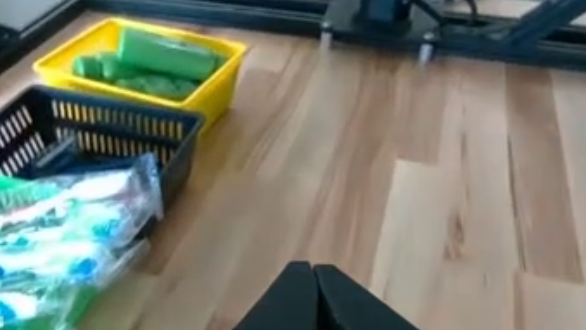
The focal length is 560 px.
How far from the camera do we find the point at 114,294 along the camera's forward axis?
1.145ft

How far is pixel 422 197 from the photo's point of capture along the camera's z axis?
17.16 inches

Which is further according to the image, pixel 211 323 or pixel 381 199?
pixel 381 199

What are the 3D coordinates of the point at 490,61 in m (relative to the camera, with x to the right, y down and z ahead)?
(0.211, -0.111, 0.625)

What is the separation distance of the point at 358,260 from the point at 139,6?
472mm

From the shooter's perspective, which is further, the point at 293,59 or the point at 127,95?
the point at 293,59

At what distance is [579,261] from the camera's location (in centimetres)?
38.6

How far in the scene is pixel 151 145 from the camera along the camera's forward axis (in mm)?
439

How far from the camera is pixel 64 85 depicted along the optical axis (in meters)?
0.45

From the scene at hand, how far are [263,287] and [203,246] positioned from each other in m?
0.06

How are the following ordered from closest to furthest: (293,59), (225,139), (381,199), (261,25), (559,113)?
(381,199), (225,139), (559,113), (293,59), (261,25)

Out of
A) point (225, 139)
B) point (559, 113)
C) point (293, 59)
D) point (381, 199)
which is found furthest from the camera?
point (293, 59)

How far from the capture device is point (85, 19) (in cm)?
68.7

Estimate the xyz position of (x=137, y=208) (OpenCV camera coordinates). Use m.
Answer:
(-0.081, 0.023, 0.286)

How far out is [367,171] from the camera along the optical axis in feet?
1.51

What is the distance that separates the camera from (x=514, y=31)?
0.61 m

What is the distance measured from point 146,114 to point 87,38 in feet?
0.46

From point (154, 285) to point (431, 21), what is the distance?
437mm

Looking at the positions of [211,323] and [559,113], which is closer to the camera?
[211,323]

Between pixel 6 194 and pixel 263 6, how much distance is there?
44.4 centimetres

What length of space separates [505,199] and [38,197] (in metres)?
0.33

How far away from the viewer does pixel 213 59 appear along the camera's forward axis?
48.5cm

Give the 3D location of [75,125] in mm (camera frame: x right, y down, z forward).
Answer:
(-178, -32, 450)
